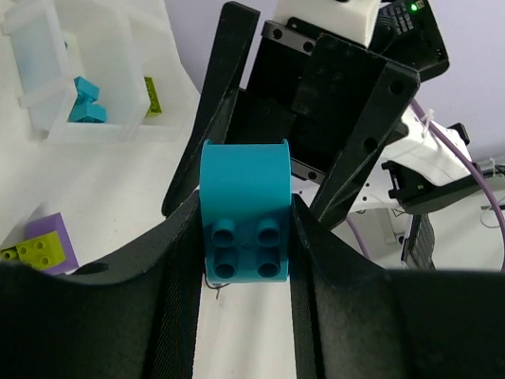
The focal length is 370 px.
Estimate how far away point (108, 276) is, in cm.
6.8
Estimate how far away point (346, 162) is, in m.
0.191
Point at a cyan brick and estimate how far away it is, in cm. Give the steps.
Position in the image: (246, 225)
Edges: (245, 144), (246, 282)
Span in the image = √((246 − 245)² + (282 − 144)²) = 138 px
True span ≈ 5.0 cm
Depth = focal length × true span / span in the image = 370 × 5.0 / 138 = 13.4 cm
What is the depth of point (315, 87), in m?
0.209
